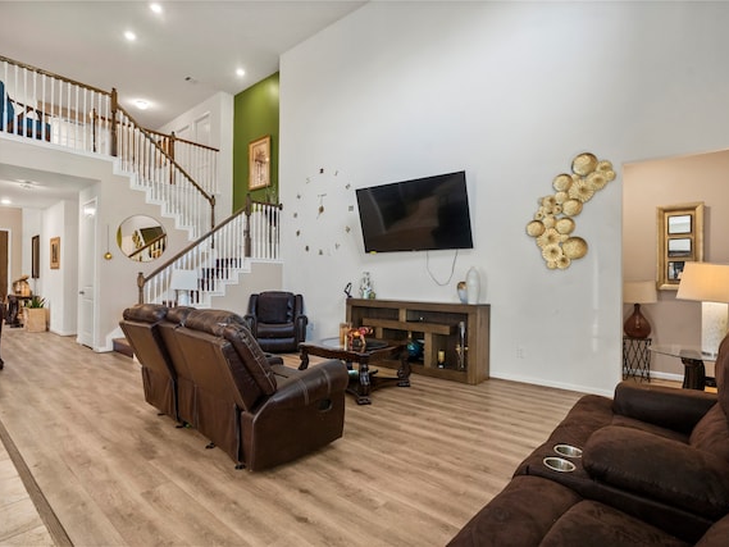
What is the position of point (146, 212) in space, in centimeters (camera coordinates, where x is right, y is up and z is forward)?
(-377, 106, 709)

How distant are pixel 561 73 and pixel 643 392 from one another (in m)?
3.65

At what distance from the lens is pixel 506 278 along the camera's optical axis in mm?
4779

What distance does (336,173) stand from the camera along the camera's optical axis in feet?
21.4

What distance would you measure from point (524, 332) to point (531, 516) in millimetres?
3715

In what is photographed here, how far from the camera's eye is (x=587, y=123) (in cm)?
426

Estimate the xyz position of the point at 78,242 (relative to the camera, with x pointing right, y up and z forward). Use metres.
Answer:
(-5.31, 0.57, 7.60)

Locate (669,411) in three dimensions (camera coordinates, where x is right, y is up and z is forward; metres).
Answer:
(1.42, -0.65, 1.96)

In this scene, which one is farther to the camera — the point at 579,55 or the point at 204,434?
the point at 579,55

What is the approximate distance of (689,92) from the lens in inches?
147

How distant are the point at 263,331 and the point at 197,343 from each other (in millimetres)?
3763

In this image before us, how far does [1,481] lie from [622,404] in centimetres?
334

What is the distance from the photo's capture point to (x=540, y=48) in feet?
15.0

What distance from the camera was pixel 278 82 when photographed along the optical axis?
8096 millimetres

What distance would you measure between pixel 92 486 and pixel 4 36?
335 inches

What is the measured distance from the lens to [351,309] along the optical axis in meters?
5.88

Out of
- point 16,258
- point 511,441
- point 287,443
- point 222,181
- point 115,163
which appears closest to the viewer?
point 287,443

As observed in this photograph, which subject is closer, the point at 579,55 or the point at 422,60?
the point at 579,55

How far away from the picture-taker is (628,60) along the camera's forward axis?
13.2 ft

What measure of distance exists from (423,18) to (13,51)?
764 cm

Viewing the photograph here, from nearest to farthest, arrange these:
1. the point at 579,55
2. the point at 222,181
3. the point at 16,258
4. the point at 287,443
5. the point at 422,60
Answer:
the point at 287,443
the point at 579,55
the point at 422,60
the point at 222,181
the point at 16,258

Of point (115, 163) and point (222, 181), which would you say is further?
point (222, 181)

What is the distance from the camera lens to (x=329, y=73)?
6.72 meters
